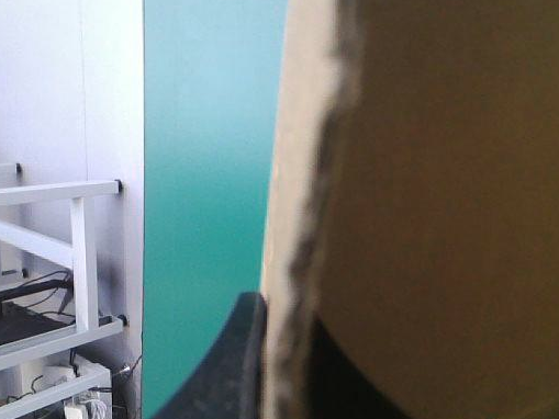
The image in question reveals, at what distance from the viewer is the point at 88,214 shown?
9.151 feet

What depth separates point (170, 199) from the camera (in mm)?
527

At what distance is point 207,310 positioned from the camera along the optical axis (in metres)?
0.51

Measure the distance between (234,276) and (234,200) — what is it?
68mm

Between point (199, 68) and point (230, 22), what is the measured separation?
2.19 inches

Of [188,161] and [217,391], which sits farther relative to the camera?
[188,161]

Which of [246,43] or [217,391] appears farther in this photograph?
[246,43]

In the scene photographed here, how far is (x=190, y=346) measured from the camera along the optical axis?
535 millimetres

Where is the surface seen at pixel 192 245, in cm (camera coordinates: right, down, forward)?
(-8.2, 3.4, 51.2)

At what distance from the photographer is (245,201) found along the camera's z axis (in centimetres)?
45.1

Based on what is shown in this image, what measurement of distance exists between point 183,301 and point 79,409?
2639 mm

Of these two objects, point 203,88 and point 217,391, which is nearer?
point 217,391

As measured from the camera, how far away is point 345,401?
0.08 metres

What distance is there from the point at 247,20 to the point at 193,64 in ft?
0.26

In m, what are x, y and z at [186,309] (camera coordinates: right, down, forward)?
(-0.091, 0.098, 0.531)

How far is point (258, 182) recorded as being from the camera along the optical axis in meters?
0.44

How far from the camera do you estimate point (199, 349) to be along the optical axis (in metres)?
0.52
